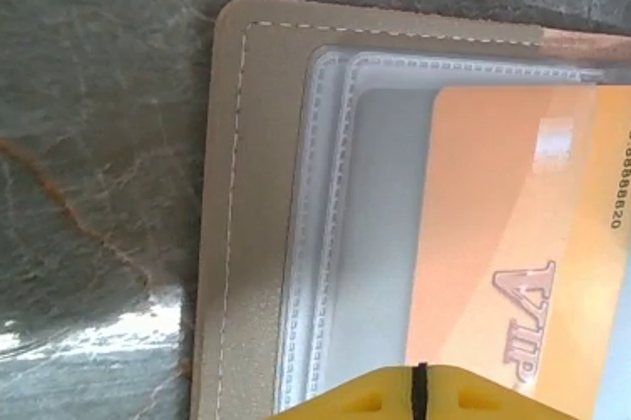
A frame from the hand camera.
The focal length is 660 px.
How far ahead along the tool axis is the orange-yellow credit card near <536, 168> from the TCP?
4.5 cm

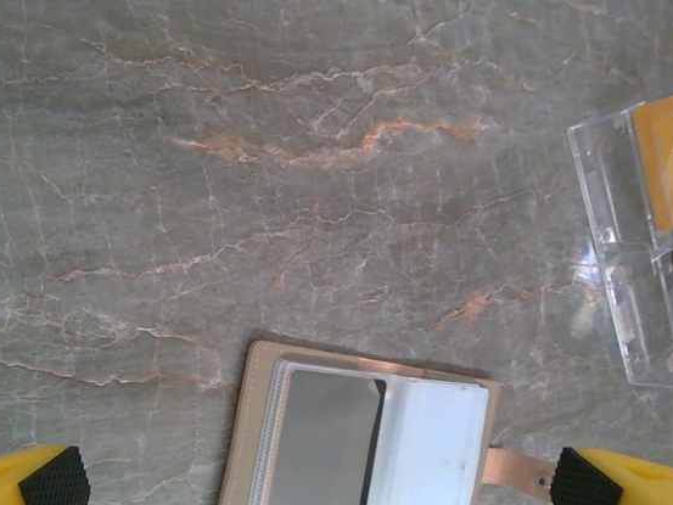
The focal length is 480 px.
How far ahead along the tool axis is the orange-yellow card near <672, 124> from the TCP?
24.7 cm

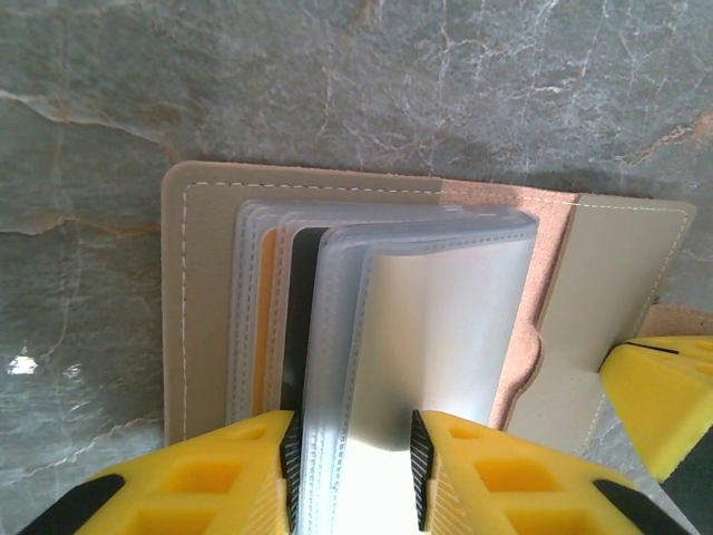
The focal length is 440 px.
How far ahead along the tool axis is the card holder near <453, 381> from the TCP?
1.4 cm

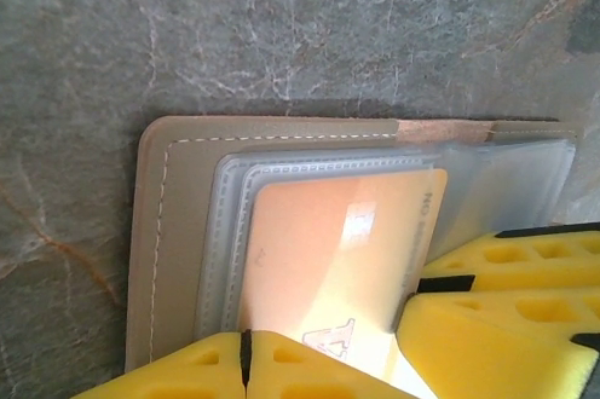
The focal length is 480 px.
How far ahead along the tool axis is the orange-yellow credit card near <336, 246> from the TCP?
1.6 cm

